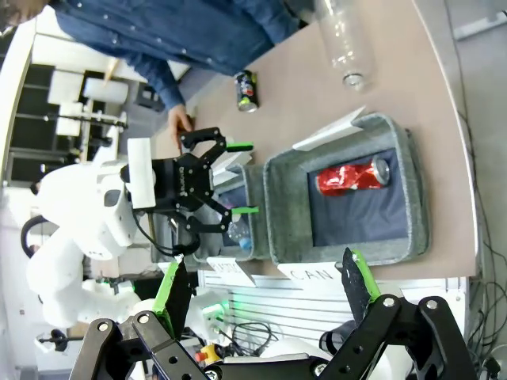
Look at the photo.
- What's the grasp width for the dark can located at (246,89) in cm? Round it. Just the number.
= 6
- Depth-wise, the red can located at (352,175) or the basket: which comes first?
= basket
